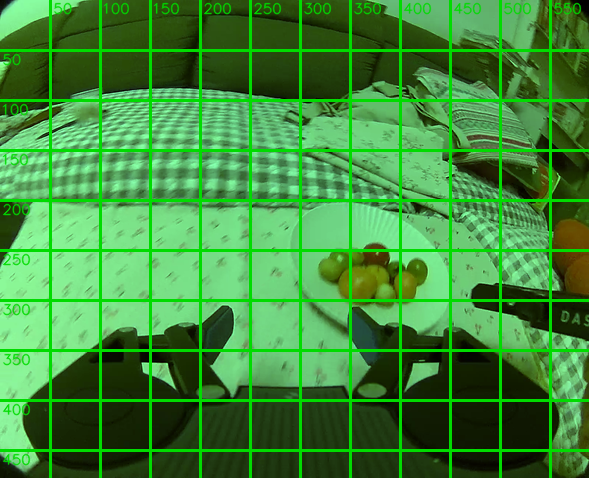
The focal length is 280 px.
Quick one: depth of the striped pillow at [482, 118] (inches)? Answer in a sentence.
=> The estimated depth of the striped pillow at [482, 118] from the camera is 20.2 inches.
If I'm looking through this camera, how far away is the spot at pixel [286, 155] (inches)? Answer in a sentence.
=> Looking through the camera, the spot at pixel [286, 155] is about 17.1 inches away.
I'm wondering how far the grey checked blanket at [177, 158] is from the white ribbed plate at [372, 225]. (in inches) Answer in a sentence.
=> The real-world distance between the white ribbed plate at [372, 225] and the grey checked blanket at [177, 158] is approximately 12.0 inches.
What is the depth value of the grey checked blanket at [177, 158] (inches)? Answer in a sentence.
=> The range from the camera to the grey checked blanket at [177, 158] is 14.8 inches.
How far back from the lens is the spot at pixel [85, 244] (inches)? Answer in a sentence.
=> The spot at pixel [85, 244] lies at roughly 11.6 inches from the camera.
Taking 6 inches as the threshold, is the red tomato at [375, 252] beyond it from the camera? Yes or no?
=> yes
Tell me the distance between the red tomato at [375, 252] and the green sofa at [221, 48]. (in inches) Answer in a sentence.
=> From the red tomato at [375, 252] to the green sofa at [221, 48] it is 30.2 inches.
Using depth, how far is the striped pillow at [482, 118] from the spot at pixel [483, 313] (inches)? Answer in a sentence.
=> The distance of the striped pillow at [482, 118] from the spot at pixel [483, 313] is about 20.2 inches.
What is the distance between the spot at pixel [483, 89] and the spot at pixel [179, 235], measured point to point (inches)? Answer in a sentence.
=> The segment joining the spot at pixel [483, 89] and the spot at pixel [179, 235] has a length of 37.3 inches.
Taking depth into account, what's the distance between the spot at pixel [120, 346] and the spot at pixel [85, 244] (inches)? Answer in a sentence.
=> A straight line from the spot at pixel [120, 346] to the spot at pixel [85, 244] would be 12.3 inches long.
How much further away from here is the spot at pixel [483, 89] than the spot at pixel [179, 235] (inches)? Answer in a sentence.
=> The spot at pixel [483, 89] is farther from the camera than the spot at pixel [179, 235] by 10.6 inches.
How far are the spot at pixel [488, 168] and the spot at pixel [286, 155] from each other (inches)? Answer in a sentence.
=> The real-world distance between the spot at pixel [488, 168] and the spot at pixel [286, 155] is approximately 22.0 inches.
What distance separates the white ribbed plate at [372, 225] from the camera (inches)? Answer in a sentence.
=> The distance from the camera to the white ribbed plate at [372, 225] is 15.0 inches.
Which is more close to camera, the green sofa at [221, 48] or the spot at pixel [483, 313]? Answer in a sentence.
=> Of the green sofa at [221, 48] and the spot at pixel [483, 313], nearest the camera position is the spot at pixel [483, 313].
